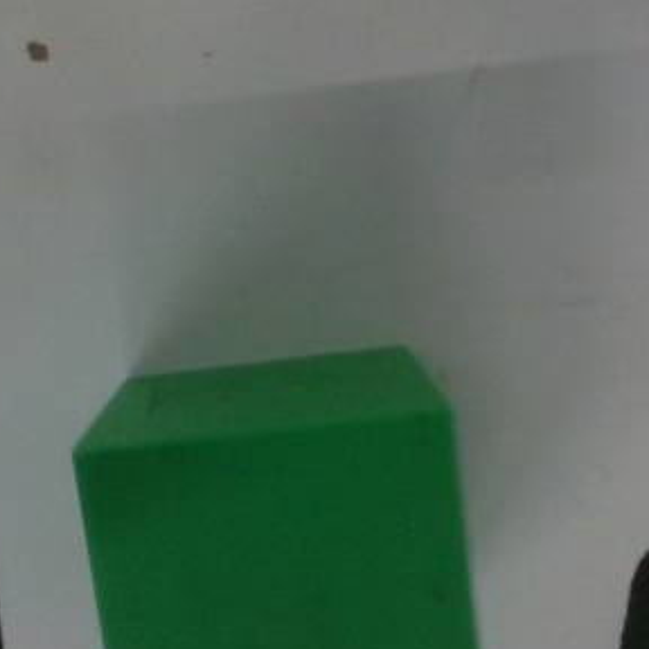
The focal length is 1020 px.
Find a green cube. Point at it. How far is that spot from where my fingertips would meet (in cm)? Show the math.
Where the fingertips would meet: pixel (309, 635), depth ≈ 11.9 cm
Green cube: pixel (269, 469), depth ≈ 12.9 cm
Forward = object depth - fingertip depth = 12.9 - 11.9 = 1.0 cm
Right of the fingertips ≈ -0.5 cm
Down from the fingertips ≈ -1.8 cm
Distance = sqrt(forward^2 + right^2 + down^2) = sqrt(1.0^2 + (-0.5)^2 + (-1.8)^2) = 2.1 cm
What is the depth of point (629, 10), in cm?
16.4
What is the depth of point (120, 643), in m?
0.134
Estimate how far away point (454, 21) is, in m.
0.165
